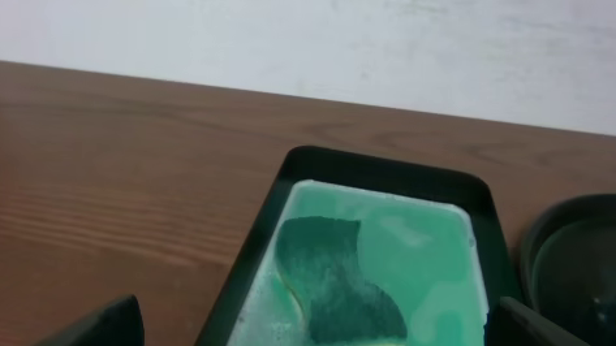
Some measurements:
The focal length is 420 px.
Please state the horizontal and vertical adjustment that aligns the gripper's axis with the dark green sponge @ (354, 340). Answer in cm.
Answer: Right 2.3 cm and down 12.2 cm
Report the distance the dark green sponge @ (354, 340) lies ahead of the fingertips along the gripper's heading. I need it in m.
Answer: Approximately 0.103 m
